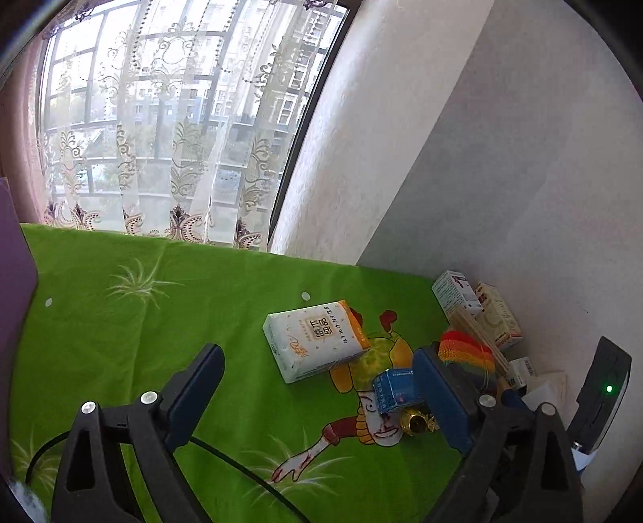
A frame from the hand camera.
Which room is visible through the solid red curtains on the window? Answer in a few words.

The curtains are sheer white, showing buildings outside.

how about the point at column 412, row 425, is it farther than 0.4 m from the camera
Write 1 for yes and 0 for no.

0

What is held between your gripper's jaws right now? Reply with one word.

Nothing

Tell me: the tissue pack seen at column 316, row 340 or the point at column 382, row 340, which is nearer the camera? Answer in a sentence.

The tissue pack seen at column 316, row 340 is in front.

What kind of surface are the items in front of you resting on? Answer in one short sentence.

They are on a surface covered with a green cloth that has cartoon and plant prints.

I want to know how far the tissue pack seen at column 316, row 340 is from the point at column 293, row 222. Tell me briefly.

Approximately 0.513 m.

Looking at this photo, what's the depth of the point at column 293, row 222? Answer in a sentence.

Its depth is about 0.649 m.

